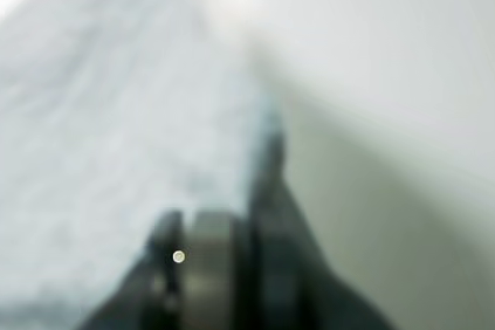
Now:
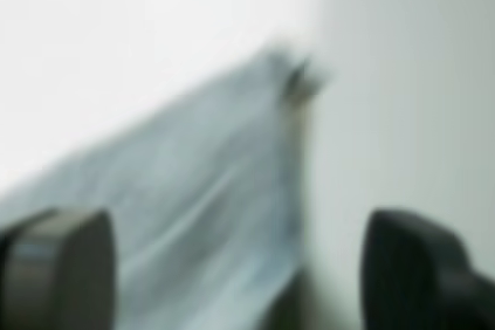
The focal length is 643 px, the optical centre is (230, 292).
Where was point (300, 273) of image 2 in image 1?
moved
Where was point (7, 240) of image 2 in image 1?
on the gripper
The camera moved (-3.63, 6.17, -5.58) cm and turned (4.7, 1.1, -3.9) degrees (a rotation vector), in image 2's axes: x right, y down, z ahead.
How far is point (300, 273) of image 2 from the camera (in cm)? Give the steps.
Match in image 1: it moved, so can't triangulate
Depth by eye ~ 20.4 cm
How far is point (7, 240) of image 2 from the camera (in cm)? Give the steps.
Match in image 1: it moves with the camera, so can't triangulate
Depth by eye ~ 8.6 cm
